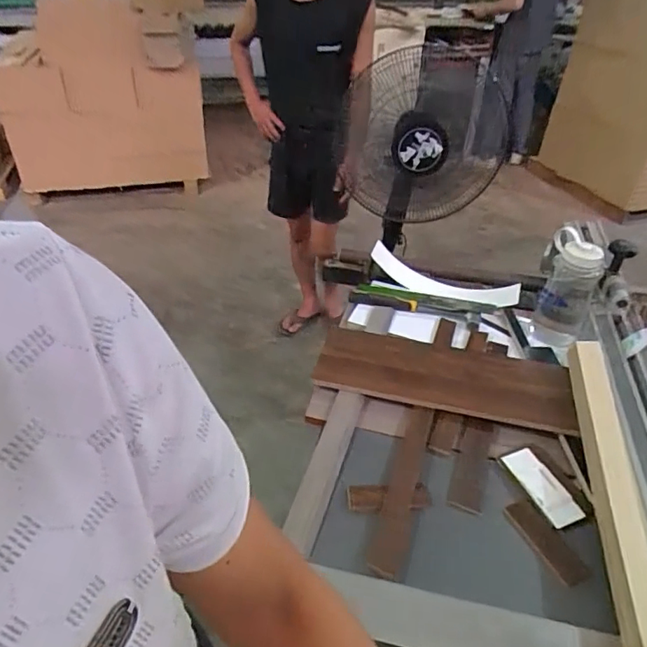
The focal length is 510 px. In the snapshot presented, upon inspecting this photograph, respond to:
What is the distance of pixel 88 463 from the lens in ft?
0.70

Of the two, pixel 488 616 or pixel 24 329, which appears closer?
pixel 24 329

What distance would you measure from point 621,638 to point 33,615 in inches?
24.71

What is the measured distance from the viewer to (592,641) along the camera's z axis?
56.5cm

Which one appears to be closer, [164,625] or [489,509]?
[164,625]

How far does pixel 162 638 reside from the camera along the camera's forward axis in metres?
0.26

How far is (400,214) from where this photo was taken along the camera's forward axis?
1.42 metres

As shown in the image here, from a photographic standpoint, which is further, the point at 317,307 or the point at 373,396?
the point at 317,307

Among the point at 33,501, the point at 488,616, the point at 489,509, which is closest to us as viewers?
the point at 33,501

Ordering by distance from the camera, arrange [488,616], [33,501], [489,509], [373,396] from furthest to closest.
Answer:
1. [373,396]
2. [489,509]
3. [488,616]
4. [33,501]

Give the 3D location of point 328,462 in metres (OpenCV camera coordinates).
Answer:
(0.009, 0.217, 0.794)

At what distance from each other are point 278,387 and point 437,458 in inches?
59.99

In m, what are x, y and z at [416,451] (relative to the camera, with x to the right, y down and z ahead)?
(0.146, 0.200, 0.797)

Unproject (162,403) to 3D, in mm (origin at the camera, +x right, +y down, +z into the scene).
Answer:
(-77, 38, 243)

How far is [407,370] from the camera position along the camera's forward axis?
0.90 metres

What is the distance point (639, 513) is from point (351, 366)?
0.47 meters

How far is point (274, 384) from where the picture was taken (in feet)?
7.45

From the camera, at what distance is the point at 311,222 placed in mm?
2109

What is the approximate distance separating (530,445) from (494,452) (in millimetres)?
60

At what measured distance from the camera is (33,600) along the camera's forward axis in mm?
193

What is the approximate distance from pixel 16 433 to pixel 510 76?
8.849ft

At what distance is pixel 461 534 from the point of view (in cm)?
68.5

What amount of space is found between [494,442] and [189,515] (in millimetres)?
642
